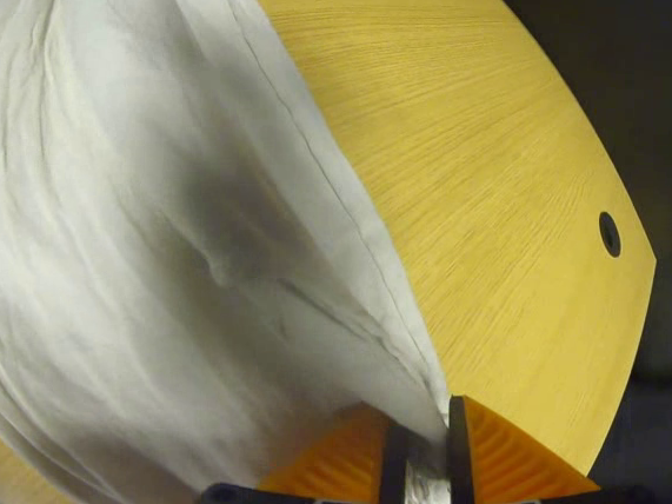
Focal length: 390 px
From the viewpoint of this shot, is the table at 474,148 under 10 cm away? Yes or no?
No.
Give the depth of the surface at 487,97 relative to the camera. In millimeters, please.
286 mm.
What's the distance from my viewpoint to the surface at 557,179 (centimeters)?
30.4 cm.
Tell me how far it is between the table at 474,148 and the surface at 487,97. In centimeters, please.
7.8 cm.
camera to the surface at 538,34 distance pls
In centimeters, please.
37.3 cm.
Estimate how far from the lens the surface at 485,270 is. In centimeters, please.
22.9 cm.
